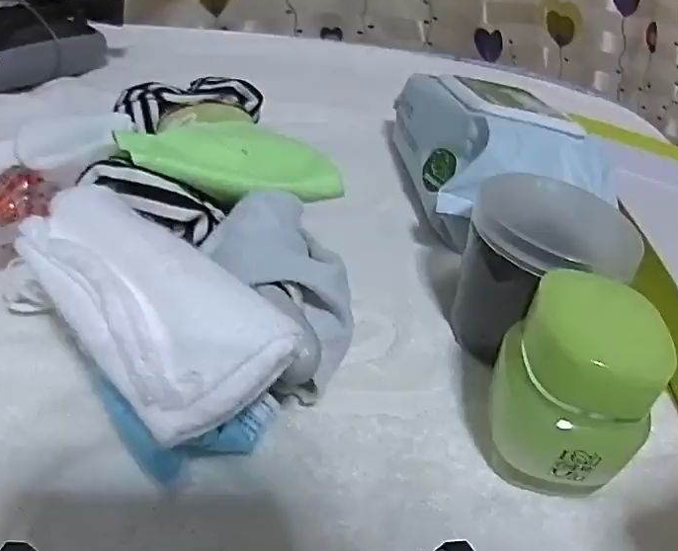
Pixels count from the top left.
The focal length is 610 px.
Input: What depth would a depth sensor at the camera report for the surface at [469, 66] (cm)?
Output: ~60.8 cm
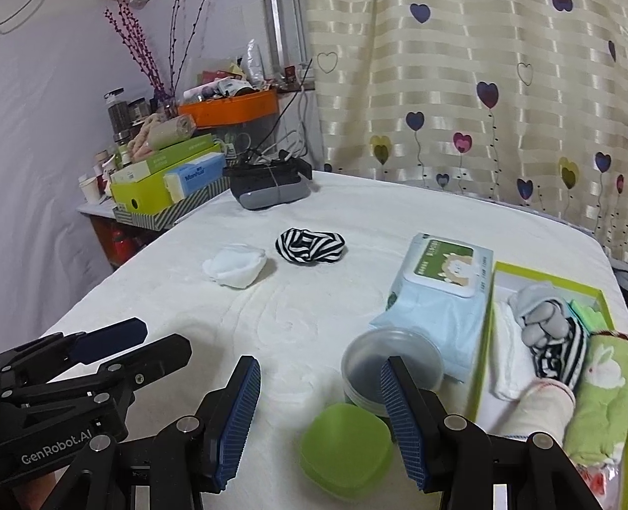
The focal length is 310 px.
Input: What depth would a depth sensor at the camera report for the surface at [203, 54] (cm)?
Output: ~88.1 cm
